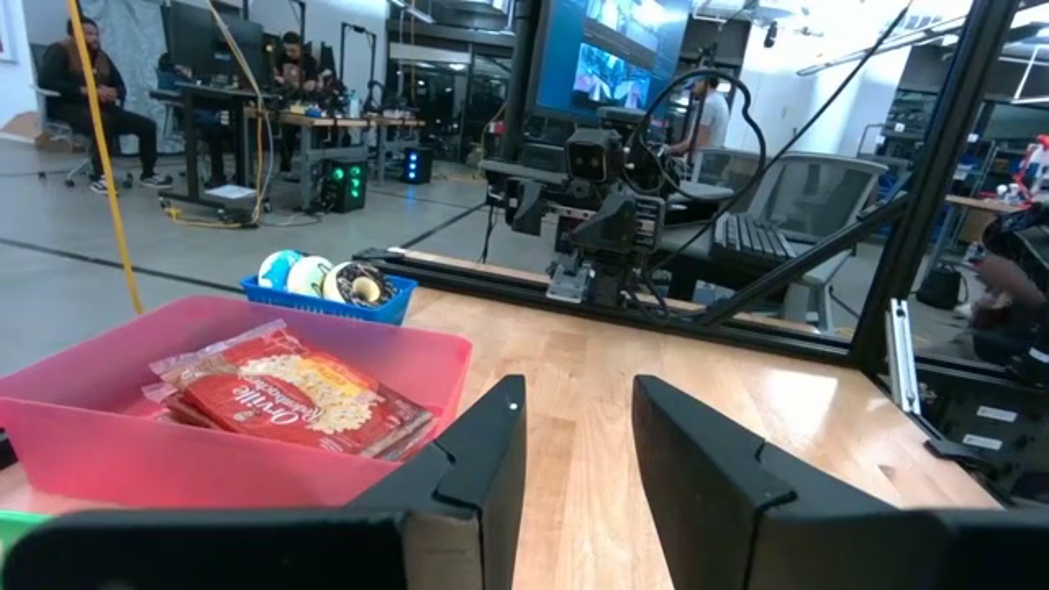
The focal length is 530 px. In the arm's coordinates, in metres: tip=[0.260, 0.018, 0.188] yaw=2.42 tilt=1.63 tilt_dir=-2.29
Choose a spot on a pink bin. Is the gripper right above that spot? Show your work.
Pink bin: at (100, 453)
Going straight down, the gripper lands: below the image
Offset right in the image ~ -0.229 m
Offset up in the image ~ 0.156 m
Image right, in the arm's axes = (cos(yaw), sin(yaw)) = (cos(2.42), sin(2.42)) = (-0.751, 0.661)
Image up, in the arm's axes = (-sin(yaw), cos(yaw)) = (-0.661, -0.751)
Move = offset right * image right + offset up * image up = -0.229 * (-0.751, 0.661) + 0.156 * (-0.661, -0.751) = (0.069, -0.269) m
New position = tip + move = (0.260, 0.018) + (0.069, -0.269) = (0.329, -0.251) m
Length of the move = sqrt(0.069**2 + (-0.269)**2) = 0.278 m
Lined up (within 0.02 m)? 0.278 >= 0.02, so no
